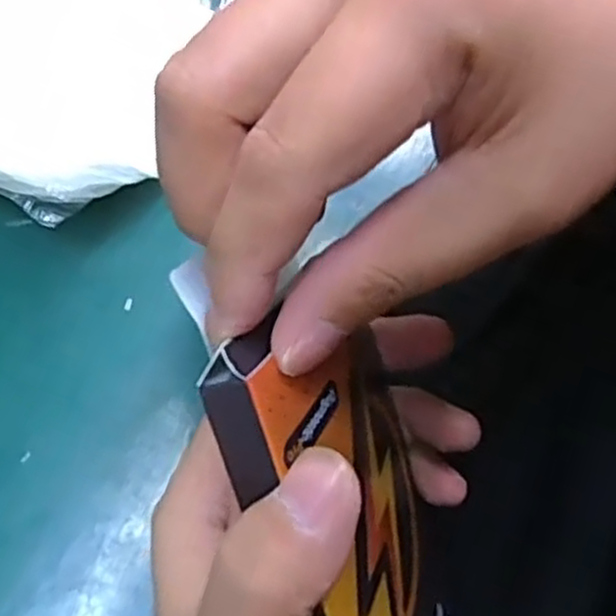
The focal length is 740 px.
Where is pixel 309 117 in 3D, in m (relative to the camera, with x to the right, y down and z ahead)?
(0.000, -0.033, 0.124)

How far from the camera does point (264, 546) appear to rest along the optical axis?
14.8cm

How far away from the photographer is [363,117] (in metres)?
0.12

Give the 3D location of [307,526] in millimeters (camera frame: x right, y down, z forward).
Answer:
(-1, 41, 151)

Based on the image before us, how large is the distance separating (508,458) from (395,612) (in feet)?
0.29

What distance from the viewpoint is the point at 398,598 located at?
0.671ft

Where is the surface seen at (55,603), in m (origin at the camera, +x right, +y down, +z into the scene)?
(-0.076, 0.086, 0.226)

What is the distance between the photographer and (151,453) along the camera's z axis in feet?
0.80

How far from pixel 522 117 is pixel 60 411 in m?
0.17

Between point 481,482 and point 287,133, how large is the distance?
183 mm

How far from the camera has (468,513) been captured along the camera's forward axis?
0.898ft

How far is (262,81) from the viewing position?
0.13 meters

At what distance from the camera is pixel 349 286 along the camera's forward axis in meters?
0.15

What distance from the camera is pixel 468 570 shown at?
270mm

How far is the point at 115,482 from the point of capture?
23.9 centimetres
